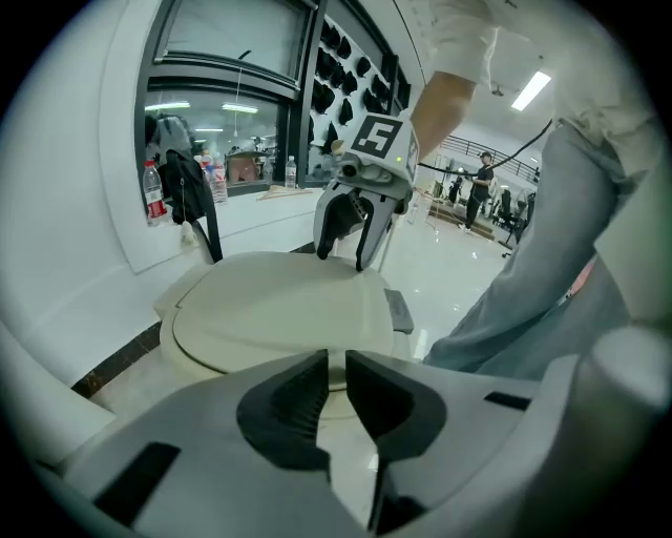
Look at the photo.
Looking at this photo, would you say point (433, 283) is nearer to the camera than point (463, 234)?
Yes

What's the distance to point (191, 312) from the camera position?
Roughly 5.3 inches

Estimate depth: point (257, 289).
Roughly 6.5 inches

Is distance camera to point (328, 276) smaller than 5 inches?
No

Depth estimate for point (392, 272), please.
Roughly 48.4 inches

